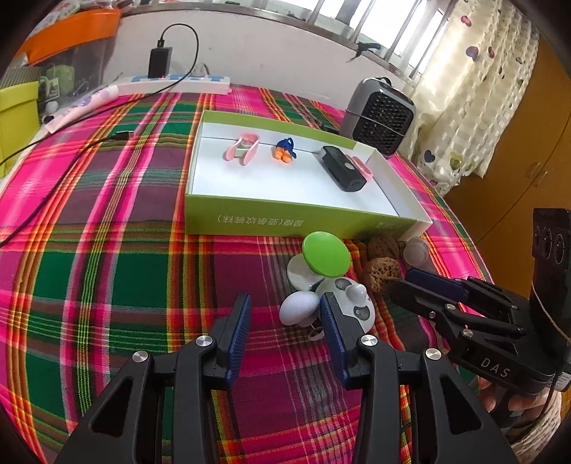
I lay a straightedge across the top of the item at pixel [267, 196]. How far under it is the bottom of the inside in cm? 3.6
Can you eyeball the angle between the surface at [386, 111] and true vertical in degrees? 6
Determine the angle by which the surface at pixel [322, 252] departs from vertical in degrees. 89
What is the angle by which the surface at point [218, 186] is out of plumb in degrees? 89
